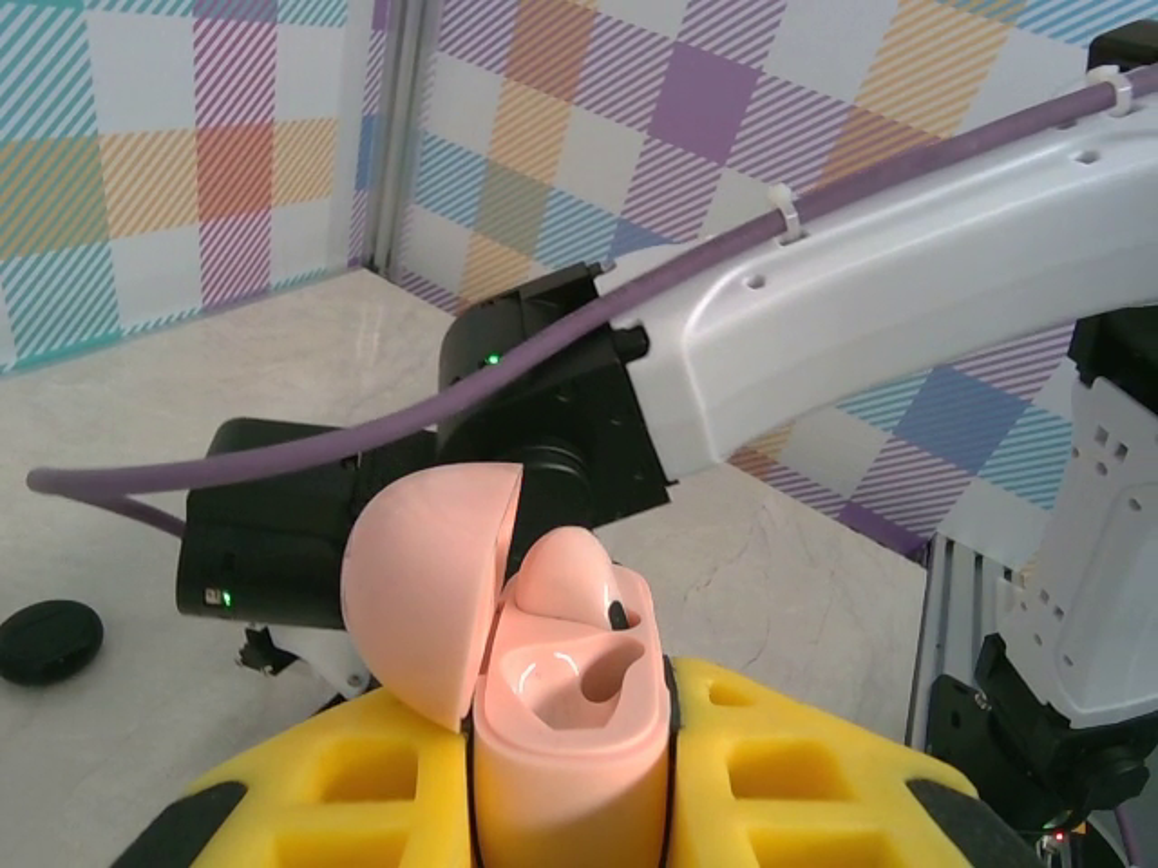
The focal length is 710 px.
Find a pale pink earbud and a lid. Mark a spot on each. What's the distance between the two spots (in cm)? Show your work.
Pale pink earbud: at (565, 579), depth ≈ 8.6 cm
Lid: at (427, 543), depth ≈ 7.0 cm
Difference in the image plane ≈ 1.5 cm
Depth difference = 8.6 - 7.0 = 1.6 cm
Total distance = sqrt(difference in the image plane^2 + depth difference^2) = sqrt(1.5^2 + 1.6^2) = 2.2 cm
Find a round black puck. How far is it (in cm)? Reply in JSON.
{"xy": [49, 641], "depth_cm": 37.4}
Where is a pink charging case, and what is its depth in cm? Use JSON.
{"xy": [569, 697], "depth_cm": 7.6}
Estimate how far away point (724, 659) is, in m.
0.516
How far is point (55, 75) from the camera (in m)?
0.515
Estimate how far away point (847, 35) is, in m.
0.604
